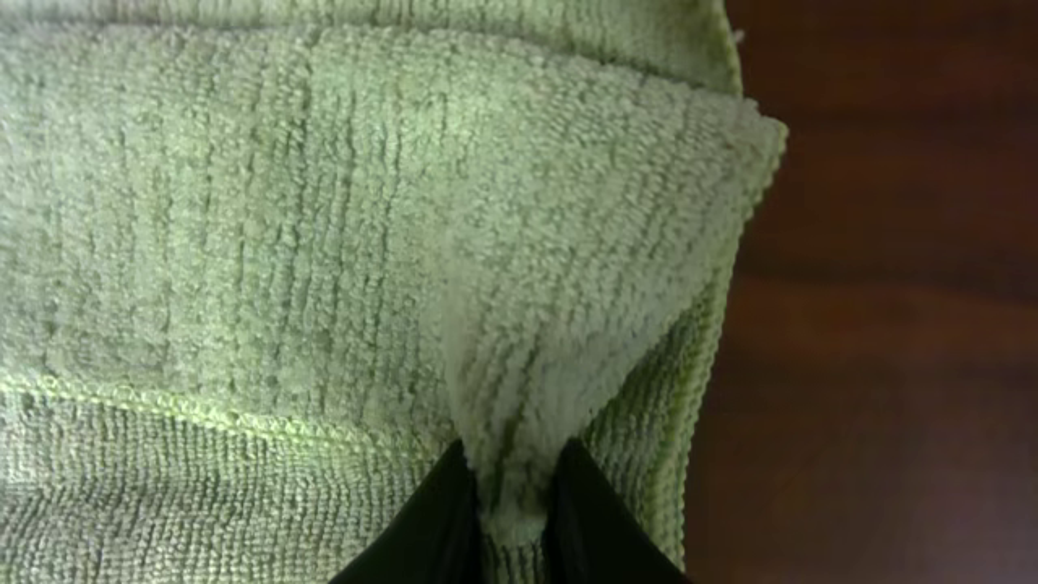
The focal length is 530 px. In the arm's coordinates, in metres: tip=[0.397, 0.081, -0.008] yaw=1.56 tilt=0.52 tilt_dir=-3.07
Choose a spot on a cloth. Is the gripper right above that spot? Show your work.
Cloth: pixel (325, 244)
Where the gripper would land: (513, 483)
Gap right in the image ≈ -0.036 m
Gap up in the image ≈ 0.044 m
Image right, in the arm's axes = (cos(yaw), sin(yaw)) = (cos(1.56), sin(1.56)) = (0.011, 1.000)
Image up, in the arm's axes = (-sin(yaw), cos(yaw)) = (-1.000, 0.011)
Move = gap right × image right + gap up × image up = -0.036 × (0.011, 1.000) + 0.044 × (-1.000, 0.011) = (-0.044, -0.036) m
Goal = tip + move = (0.397, 0.081) + (-0.044, -0.036) = (0.353, 0.045) m
Length of the move = √((-0.044)² + (-0.036)²) = 0.057 m
Lined up (within 0.02 m)? 0.057 ≥ 0.02, so no
